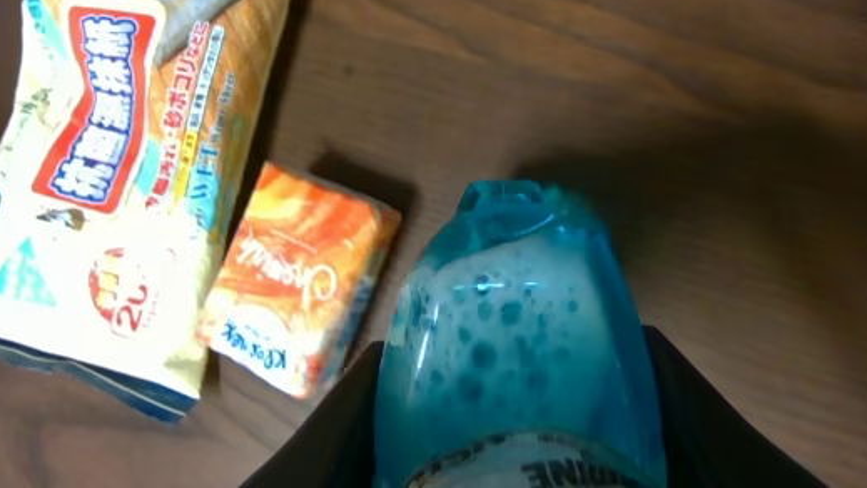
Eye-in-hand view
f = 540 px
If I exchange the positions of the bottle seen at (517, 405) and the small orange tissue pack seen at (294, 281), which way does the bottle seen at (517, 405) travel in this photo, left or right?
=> left
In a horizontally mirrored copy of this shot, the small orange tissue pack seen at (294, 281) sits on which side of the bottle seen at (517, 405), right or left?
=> right
